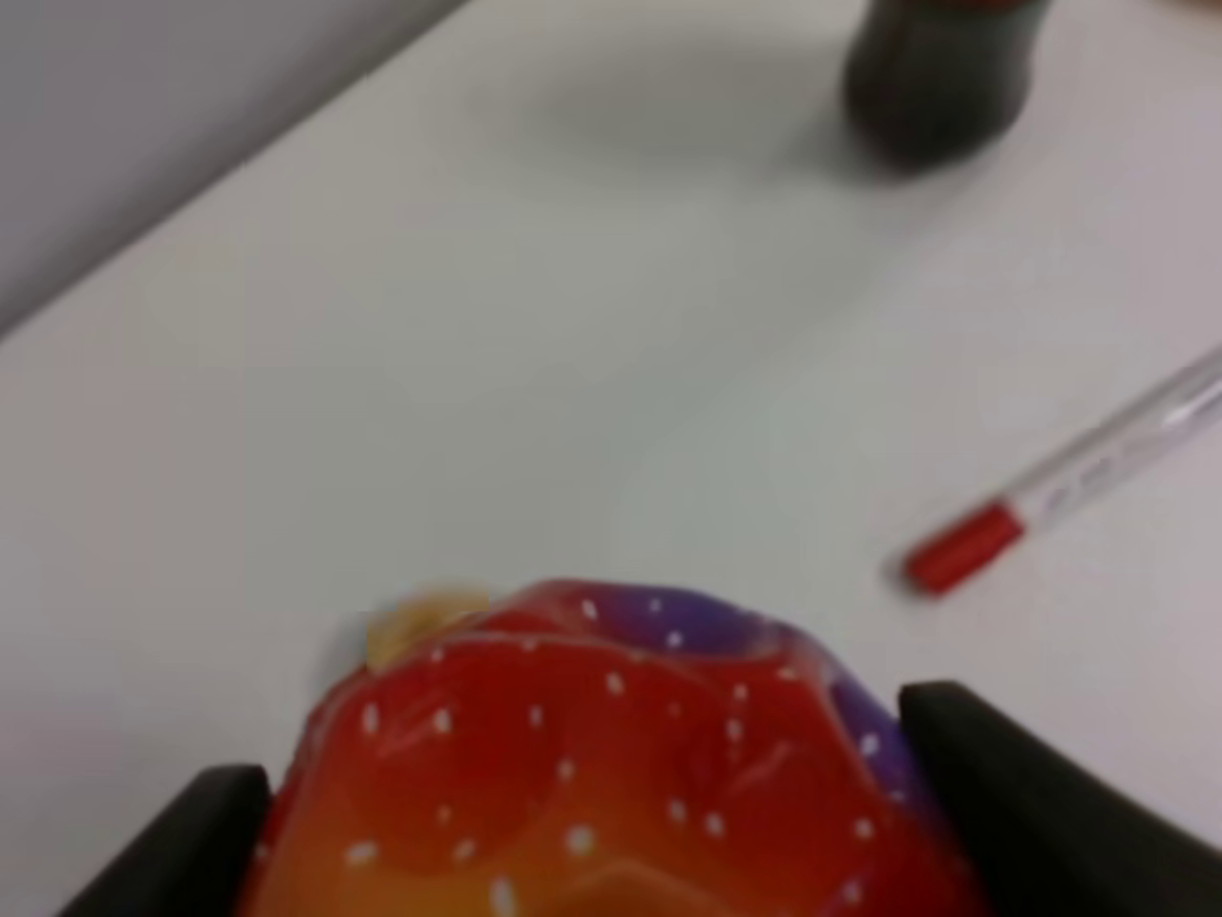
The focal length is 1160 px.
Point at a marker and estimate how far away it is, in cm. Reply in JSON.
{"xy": [1070, 480], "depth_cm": 37.2}
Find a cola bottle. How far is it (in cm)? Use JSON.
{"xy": [946, 79], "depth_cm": 37.3}
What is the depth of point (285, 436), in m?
0.414
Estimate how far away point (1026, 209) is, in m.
0.399
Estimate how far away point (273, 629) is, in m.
0.398
